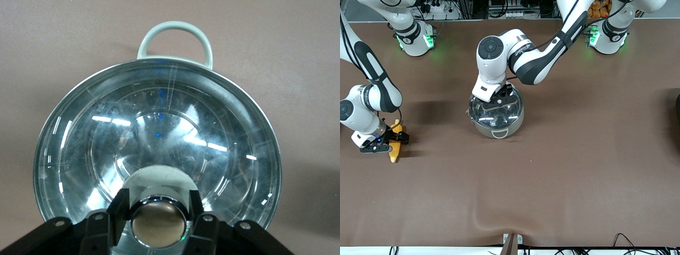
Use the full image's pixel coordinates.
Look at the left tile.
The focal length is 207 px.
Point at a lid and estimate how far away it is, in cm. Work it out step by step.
Position in the image: (159, 133)
Edges: (39, 138), (277, 144)
Size in pixels = √((277 − 39)² + (144 − 138)²) = 238 px
Physical size ≈ 23.9 cm
Depth = focal length × physical size ÷ size in pixels = 207 × 23.9 ÷ 238 = 20.8 cm
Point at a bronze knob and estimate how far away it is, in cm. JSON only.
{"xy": [158, 224], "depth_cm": 15.0}
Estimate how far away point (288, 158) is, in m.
0.340
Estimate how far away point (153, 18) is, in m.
0.291
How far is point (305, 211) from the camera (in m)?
0.360
